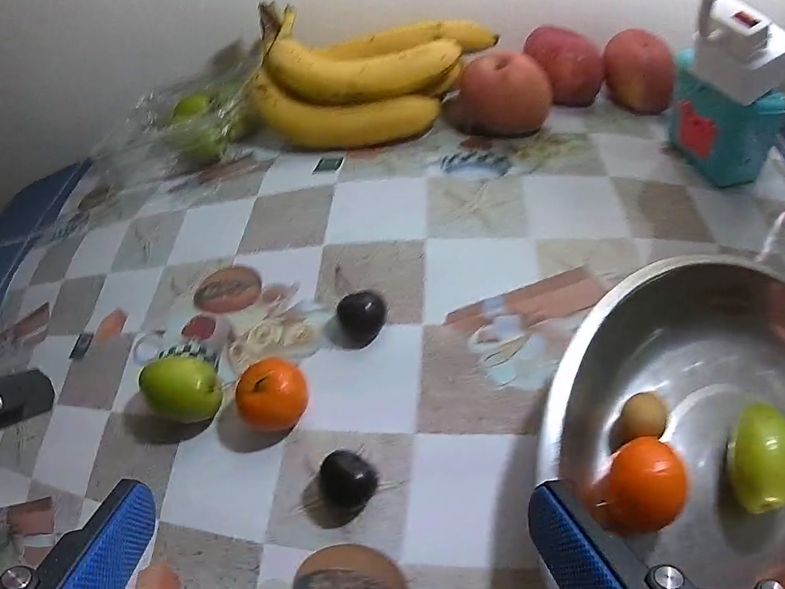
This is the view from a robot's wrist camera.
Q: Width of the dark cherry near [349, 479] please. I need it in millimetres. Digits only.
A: 27
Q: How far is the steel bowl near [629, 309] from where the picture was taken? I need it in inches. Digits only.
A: 6.9
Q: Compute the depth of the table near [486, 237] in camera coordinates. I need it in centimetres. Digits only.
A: 25.3
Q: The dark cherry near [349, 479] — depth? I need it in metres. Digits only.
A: 0.185
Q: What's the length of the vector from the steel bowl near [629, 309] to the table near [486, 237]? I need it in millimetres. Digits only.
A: 104
